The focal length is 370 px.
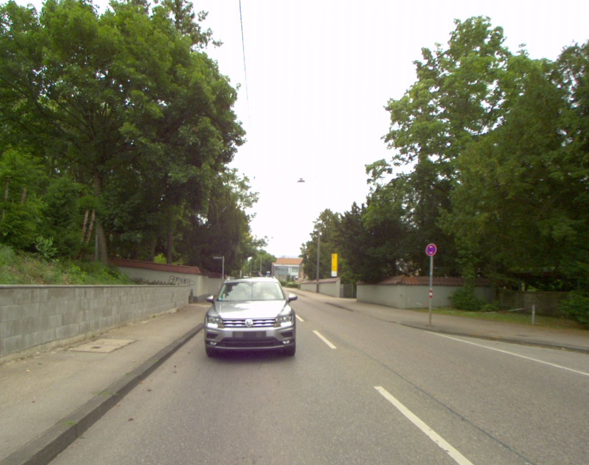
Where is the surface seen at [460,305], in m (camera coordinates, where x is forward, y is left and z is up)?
(22.07, -9.43, -4.35)

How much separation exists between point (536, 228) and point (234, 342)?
1279cm

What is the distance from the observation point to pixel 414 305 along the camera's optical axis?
22633 mm

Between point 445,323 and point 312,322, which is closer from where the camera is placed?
point 312,322

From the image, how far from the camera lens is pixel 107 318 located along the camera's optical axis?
8888 mm

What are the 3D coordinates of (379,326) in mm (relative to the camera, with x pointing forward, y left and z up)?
(14303, -3189, -3668)

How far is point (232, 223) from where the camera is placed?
24641 millimetres

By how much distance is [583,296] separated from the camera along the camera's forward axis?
13.8 metres

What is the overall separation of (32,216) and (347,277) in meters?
35.2

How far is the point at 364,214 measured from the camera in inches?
1019

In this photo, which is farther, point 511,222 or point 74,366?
point 511,222

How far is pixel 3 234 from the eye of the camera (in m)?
8.89

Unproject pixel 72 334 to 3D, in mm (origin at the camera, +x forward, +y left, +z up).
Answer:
(7110, 4707, -2123)

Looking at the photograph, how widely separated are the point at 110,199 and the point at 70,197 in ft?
21.5

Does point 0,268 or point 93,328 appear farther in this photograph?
point 93,328

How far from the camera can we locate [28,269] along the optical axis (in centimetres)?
912

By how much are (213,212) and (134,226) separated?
7.61m

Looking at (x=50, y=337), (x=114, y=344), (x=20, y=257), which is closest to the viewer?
(x=50, y=337)

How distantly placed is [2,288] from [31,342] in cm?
153

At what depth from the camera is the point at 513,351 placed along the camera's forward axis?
9.77 m

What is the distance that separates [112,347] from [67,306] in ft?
4.33

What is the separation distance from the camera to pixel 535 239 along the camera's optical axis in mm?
14999

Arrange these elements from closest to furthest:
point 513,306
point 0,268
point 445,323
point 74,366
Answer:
point 74,366 < point 0,268 < point 445,323 < point 513,306
